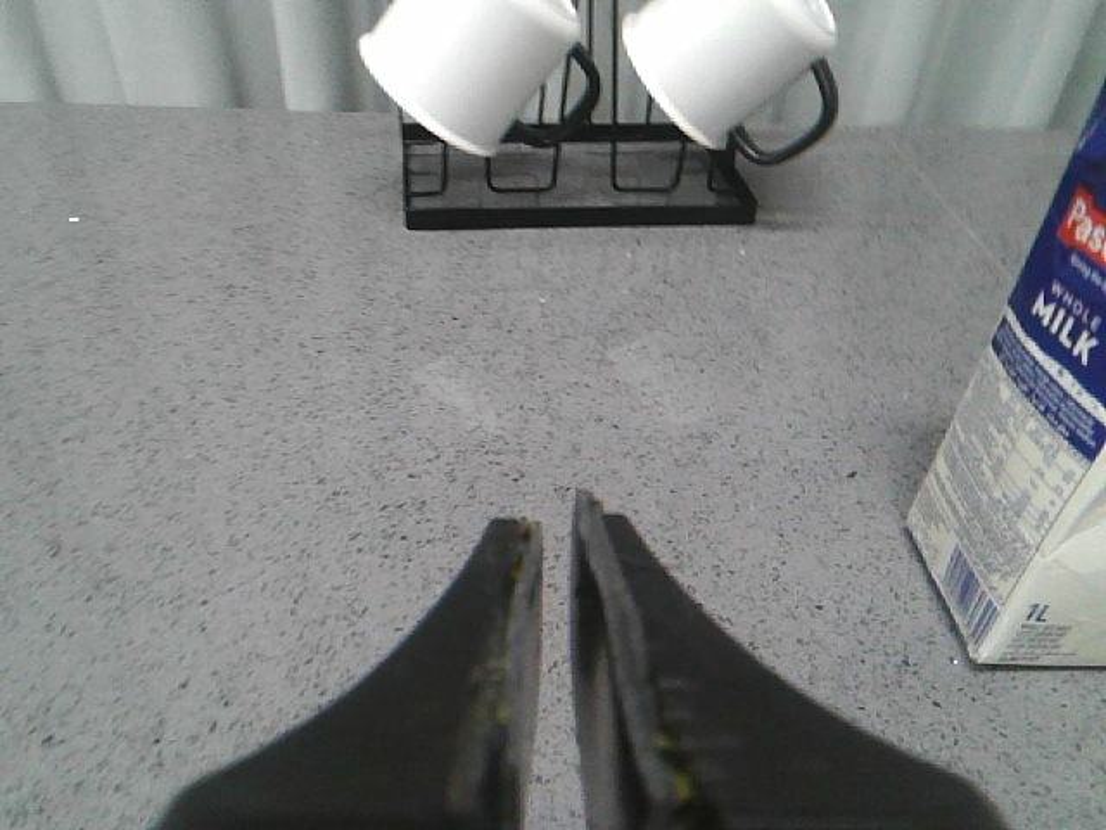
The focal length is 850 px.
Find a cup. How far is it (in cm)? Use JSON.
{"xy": [712, 59], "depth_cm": 45.9}
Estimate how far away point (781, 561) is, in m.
0.343
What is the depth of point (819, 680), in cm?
30.2
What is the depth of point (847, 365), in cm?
44.8
